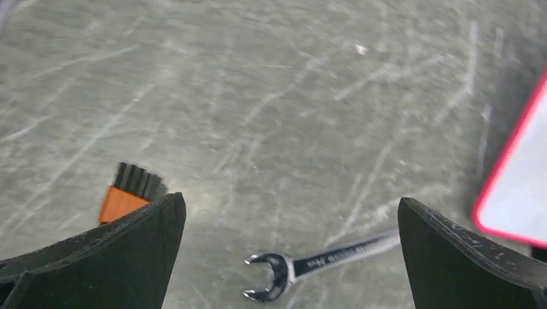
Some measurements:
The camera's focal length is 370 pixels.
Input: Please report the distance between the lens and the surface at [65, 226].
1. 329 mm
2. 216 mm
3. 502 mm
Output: 1
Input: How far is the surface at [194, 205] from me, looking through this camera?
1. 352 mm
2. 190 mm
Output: 1
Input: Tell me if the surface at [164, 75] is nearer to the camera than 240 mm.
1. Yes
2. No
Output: 2
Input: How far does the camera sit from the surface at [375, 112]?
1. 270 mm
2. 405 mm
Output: 2
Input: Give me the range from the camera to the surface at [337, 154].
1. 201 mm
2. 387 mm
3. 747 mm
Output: 2
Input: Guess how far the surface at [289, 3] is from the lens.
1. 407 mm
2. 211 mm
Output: 1
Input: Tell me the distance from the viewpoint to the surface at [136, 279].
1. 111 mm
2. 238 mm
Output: 1
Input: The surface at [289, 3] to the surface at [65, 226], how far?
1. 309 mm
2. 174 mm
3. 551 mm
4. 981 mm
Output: 1
